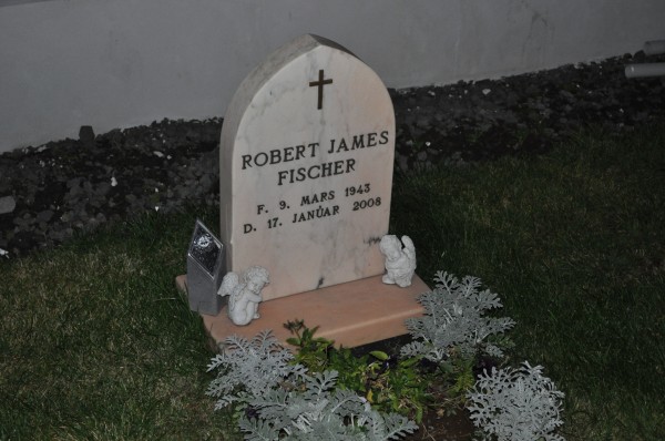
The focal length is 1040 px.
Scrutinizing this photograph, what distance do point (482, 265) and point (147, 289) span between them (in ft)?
5.64

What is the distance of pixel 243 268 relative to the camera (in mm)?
4797

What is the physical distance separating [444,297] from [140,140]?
2775 millimetres

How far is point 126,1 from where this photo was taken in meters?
6.39

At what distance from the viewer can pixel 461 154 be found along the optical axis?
6.63 meters

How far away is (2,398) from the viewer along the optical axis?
4.50 m

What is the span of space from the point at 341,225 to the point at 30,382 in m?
1.59

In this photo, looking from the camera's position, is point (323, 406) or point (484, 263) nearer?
point (323, 406)

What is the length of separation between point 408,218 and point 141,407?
1.98 metres

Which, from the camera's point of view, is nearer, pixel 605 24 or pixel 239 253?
pixel 239 253

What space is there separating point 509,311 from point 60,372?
84.1 inches

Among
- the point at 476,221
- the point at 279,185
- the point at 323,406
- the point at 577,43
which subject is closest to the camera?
the point at 323,406

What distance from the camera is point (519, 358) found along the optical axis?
479cm

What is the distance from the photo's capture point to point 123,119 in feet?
22.1

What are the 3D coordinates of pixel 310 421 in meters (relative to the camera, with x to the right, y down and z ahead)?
(-0.08, 0.76, 3.94)

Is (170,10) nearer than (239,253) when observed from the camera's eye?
No

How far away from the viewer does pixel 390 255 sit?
492 cm

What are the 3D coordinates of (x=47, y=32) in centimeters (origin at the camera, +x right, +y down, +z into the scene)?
(-172, -113, 627)

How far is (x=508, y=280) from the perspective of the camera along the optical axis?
5277 millimetres

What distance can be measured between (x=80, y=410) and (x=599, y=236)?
117 inches

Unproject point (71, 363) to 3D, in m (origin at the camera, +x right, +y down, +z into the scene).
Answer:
(-1.18, 0.65, 4.71)

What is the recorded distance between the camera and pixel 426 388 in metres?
4.43

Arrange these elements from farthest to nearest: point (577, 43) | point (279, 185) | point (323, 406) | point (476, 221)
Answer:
point (577, 43) → point (476, 221) → point (279, 185) → point (323, 406)
